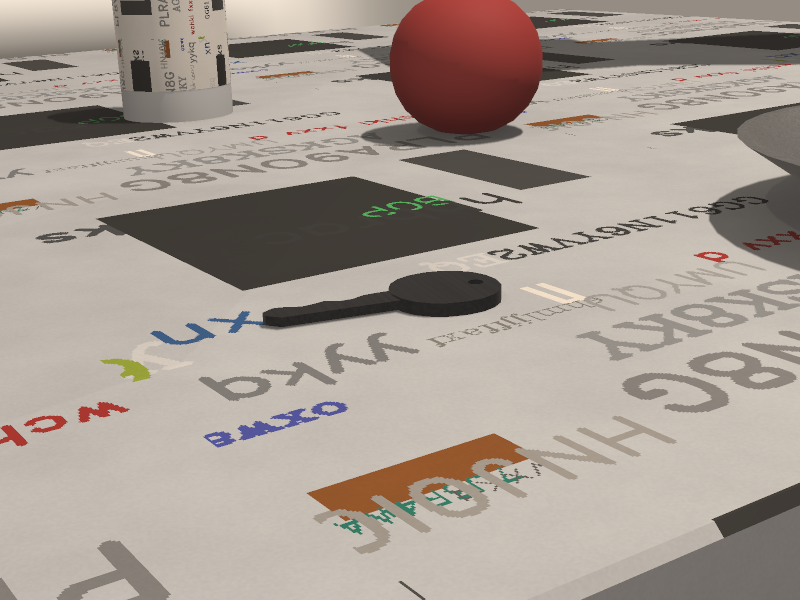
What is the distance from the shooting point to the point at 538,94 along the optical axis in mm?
637

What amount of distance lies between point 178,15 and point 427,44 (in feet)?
0.48

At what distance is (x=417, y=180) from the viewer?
0.44 meters

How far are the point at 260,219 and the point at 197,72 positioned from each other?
0.731 ft

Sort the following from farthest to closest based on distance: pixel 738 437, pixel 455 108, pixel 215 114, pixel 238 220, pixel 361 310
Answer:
pixel 215 114 → pixel 455 108 → pixel 238 220 → pixel 361 310 → pixel 738 437

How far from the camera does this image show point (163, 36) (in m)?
0.58

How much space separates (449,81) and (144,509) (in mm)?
327

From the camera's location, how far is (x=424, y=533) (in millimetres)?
184

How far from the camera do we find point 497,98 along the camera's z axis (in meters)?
0.50

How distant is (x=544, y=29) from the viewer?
39.62 inches

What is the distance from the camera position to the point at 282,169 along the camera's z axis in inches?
18.28

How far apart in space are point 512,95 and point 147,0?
0.620 feet

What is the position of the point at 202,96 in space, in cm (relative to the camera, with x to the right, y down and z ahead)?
(-9.6, -9.9, 59.0)

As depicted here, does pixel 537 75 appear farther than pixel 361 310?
Yes

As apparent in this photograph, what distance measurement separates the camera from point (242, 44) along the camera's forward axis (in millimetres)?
971

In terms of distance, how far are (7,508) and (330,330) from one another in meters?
0.10

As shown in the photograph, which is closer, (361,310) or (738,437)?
(738,437)

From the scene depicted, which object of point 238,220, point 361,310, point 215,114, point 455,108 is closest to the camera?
point 361,310

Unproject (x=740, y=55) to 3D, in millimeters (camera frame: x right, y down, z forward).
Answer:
(218, -157, 776)

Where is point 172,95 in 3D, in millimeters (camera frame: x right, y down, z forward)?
(-110, -99, 584)

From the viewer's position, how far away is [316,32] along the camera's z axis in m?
1.06

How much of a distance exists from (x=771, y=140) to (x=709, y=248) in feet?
0.20
